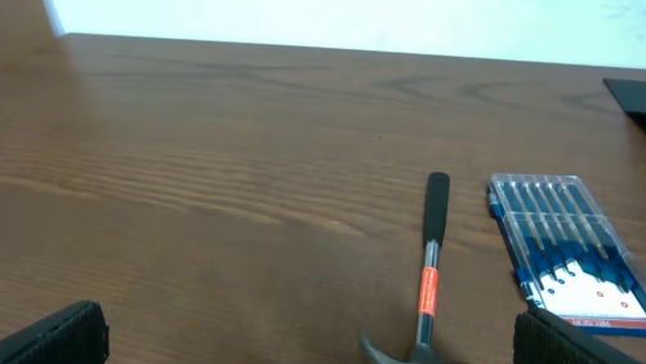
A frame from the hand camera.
Operator: How far would I have to move to get from the spot at pixel [185, 53] to the spot at pixel [148, 67] in a straight line in cm?
Robot: Roughly 6.1 cm.
Operator: From the camera, how far is the spot at pixel [333, 235] in cm?
Robot: Roughly 30.8 cm.
Operator: From where this photo was taken, how far away is the spot at pixel [5, 205] in cm?
Robot: Roughly 33.7 cm.
Operator: Determine whether the spot at pixel [624, 333] is positioned farther from the camera than the spot at pixel [157, 211]. Reply YES or NO.
Robot: NO.
